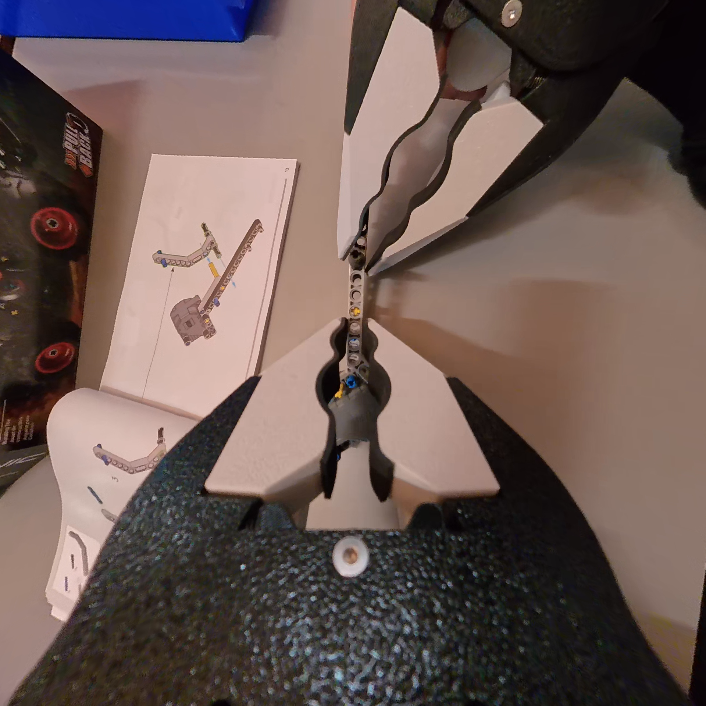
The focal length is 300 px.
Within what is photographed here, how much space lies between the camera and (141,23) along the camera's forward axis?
236 millimetres

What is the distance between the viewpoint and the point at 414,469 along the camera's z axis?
68 mm

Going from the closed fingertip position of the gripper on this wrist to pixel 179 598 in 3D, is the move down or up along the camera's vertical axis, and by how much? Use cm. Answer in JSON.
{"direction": "down", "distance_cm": 5.2}

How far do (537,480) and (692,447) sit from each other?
172 mm

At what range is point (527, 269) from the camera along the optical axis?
0.18 metres

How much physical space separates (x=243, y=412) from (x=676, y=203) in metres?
0.25

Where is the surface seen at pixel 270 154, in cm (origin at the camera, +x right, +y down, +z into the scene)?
(-6.1, -14.9, 22.1)

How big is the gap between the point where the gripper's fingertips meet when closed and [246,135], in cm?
18.7

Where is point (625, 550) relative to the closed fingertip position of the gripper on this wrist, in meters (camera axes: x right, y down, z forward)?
(0.150, 0.123, 0.010)

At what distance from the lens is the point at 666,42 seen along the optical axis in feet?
0.46

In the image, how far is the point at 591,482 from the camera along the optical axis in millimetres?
169

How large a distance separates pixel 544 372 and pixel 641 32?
0.466ft

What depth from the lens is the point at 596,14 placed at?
89mm

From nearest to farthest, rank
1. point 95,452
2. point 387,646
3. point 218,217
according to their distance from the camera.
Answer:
point 387,646 < point 95,452 < point 218,217

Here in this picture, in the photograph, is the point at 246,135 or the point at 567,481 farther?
the point at 246,135

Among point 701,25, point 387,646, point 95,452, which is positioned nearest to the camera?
point 387,646

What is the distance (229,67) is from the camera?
9.19 inches

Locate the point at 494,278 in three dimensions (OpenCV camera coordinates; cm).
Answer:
(8.9, -4.7, 18.6)

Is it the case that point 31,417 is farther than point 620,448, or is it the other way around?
point 31,417

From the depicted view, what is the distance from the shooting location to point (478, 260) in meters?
0.19

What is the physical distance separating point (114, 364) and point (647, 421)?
0.36 m

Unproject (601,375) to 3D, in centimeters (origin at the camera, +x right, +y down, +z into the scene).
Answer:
(14.3, 1.3, 17.1)

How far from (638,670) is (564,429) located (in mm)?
155

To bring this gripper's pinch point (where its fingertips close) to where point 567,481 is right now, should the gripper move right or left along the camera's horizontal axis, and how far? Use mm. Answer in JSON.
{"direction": "right", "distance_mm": 124}

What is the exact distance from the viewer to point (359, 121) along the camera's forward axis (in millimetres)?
123

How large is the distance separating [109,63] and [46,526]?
0.39 metres
